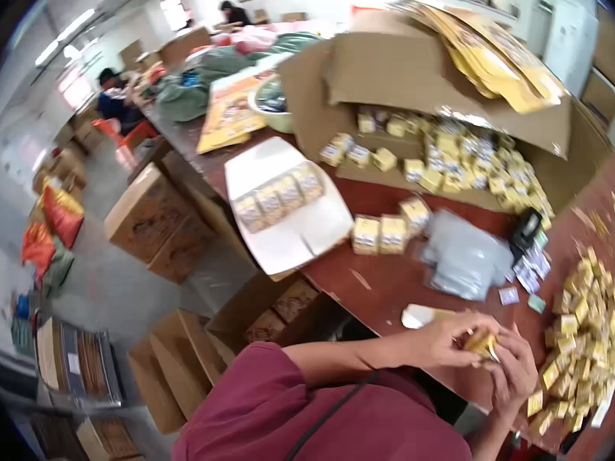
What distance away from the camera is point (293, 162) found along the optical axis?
0.560 metres

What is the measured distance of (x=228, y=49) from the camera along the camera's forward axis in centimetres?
85.9

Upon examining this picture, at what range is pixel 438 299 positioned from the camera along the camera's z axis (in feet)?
1.356

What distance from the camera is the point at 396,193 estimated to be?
21.11 inches

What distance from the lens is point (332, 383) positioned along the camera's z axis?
28.3 cm

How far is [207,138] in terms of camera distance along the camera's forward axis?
0.770 m

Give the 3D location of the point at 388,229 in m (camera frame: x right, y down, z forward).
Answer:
(0.153, -0.003, 0.429)

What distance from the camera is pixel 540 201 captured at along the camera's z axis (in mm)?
394

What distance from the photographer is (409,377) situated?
14.62 inches

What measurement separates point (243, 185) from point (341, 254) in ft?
0.949

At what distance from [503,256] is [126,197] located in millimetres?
1460

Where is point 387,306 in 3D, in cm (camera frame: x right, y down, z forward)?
(15.9, 15.3, 43.8)

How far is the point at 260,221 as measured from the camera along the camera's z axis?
55.3cm

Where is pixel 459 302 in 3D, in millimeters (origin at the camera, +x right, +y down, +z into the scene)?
(313, 151, 400)
